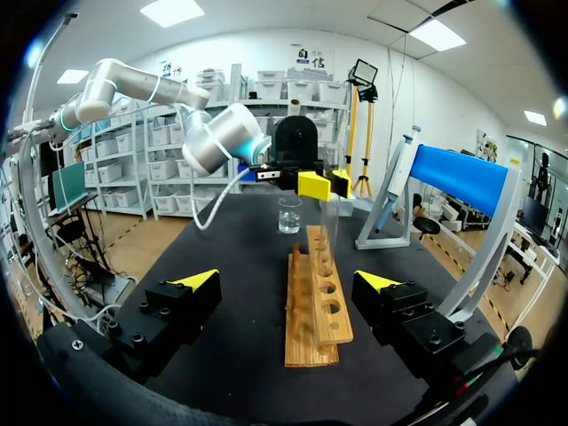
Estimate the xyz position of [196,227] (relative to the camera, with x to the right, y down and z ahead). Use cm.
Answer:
(-26.9, 5.8, 50.5)

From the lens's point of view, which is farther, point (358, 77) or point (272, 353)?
point (358, 77)

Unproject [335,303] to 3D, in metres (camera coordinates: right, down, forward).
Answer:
(0.054, 0.107, 0.186)

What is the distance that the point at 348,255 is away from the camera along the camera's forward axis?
0.41 metres

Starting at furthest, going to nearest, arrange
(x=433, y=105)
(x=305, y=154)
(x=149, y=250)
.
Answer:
(x=433, y=105) → (x=149, y=250) → (x=305, y=154)

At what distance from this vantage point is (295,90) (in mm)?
1621

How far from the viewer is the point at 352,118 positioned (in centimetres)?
160.8

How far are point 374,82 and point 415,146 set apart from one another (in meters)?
2.50

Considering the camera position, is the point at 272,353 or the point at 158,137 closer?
the point at 272,353

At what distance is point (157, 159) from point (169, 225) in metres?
1.10

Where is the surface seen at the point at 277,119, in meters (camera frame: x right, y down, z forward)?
(-0.099, -0.839, 1.640)

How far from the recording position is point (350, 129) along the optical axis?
5.455ft

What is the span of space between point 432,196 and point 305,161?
3149 mm

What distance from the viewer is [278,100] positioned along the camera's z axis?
1630 mm

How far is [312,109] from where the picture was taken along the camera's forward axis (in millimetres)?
1797

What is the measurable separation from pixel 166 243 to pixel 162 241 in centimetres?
6.8

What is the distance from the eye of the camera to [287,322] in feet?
0.76

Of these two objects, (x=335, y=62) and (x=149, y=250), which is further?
(x=335, y=62)

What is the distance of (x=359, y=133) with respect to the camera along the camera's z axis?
220.6 centimetres

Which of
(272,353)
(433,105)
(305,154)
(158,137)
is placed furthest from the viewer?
(433,105)

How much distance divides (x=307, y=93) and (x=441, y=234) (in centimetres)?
251.1

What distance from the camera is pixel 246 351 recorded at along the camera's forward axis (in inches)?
7.57

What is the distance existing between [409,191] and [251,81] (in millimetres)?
2363
